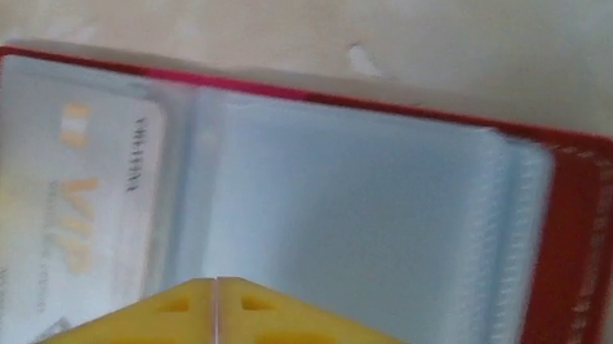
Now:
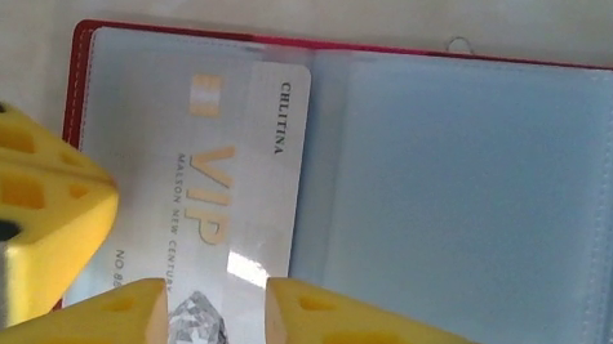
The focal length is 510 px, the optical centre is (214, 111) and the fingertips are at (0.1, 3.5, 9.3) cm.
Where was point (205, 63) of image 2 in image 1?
[76, 93]
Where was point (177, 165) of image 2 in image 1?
[48, 192]
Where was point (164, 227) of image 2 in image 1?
[37, 252]
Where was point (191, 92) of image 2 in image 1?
[63, 121]
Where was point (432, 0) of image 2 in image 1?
[324, 6]
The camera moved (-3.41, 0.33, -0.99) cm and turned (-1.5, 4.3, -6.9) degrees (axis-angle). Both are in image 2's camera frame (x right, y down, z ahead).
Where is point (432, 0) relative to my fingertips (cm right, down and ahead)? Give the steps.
Same point in image 1: (324, 6)
Lens distortion: small
Corrected for the turn = (324, 6) rotated by (1.5, -4.3, 6.9) degrees = (298, 5)
Shift in x = 298 − 432 = -134 px
Pixels from centre = 298 − 214 = 84 px
Depth = (focal length × move right − pixels from centre × move ahead) / shift = (510 × (-3.41) − 84 × (-0.99)) / (-134) = (-1739.1 − (-83.16)) / (-134) = -1655.94 / (-134) = 12.4 cm
Right of the camera = (x − centre x) × depth / focal length = (432 − 214) × 12.4 / 510 = 5.3 cm
Down from the camera = (y − centre y) × depth / focal length = (0 − 111) × 12.4 / 510 = -2.7 cm
Offset = (right, down, depth) − fingertips = (5.3, -2.7, 12.4) − (0.1, 3.5, 9.3) = (5.2, -6.2, 3.1) cm
Would the fingertips close on that exact spot? no
